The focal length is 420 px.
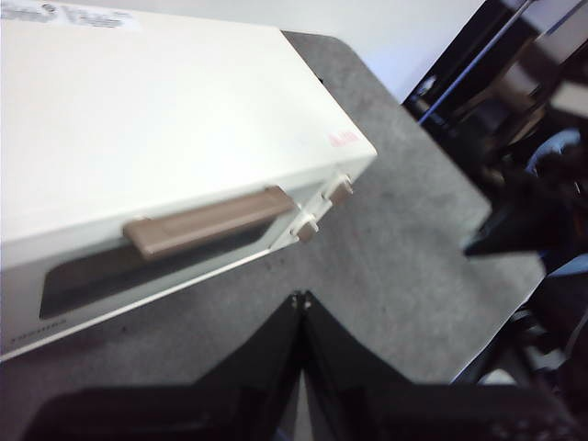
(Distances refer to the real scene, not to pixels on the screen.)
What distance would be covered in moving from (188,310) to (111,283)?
0.432 ft

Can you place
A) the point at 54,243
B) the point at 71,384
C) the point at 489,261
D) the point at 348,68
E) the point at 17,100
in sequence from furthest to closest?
the point at 348,68 → the point at 489,261 → the point at 71,384 → the point at 17,100 → the point at 54,243

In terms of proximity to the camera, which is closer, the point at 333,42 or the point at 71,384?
the point at 71,384

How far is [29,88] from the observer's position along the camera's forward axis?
27.0cm

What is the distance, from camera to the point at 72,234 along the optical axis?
239mm

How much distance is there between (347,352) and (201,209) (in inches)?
8.74

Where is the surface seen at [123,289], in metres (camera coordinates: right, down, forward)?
(-0.151, 0.059, 0.358)

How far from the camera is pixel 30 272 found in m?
0.251

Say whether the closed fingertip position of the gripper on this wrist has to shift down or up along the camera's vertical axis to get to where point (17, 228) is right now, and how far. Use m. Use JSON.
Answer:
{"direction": "up", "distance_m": 0.026}

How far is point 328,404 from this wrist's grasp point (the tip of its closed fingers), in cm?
4.1

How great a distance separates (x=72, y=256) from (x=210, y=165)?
0.109 metres

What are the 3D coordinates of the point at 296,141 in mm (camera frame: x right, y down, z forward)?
(-4, -72, 380)

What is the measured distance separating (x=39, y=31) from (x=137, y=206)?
0.164 metres

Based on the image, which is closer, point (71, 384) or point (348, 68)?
point (71, 384)

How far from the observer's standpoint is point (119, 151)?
276 millimetres

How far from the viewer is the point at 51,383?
0.355 meters

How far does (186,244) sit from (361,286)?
14.72 inches

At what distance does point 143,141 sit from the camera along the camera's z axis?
290mm

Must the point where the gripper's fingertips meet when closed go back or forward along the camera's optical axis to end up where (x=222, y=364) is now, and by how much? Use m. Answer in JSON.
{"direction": "back", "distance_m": 0.037}

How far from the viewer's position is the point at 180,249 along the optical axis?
27.4 centimetres

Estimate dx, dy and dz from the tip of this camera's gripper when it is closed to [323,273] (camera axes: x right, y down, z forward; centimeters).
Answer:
(3.1, 4.3, 45.7)

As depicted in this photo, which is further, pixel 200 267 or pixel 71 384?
pixel 200 267

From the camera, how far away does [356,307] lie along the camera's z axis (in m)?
0.573

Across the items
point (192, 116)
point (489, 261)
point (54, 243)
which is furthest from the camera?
point (489, 261)

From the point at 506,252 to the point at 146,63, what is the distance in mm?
330

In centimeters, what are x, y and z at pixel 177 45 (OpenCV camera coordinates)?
(-11.1, -15.9, 37.9)

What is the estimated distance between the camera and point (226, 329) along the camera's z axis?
18.10 inches
